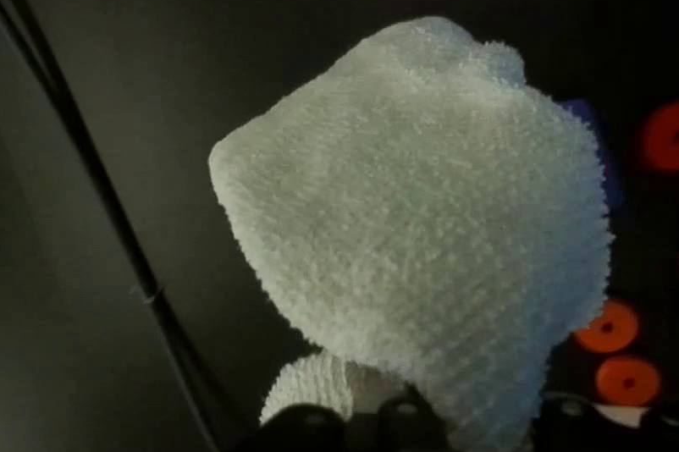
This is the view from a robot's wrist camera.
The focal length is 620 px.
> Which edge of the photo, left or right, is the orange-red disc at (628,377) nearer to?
Right
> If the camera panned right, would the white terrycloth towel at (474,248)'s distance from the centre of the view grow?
No
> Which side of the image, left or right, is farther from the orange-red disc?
Left
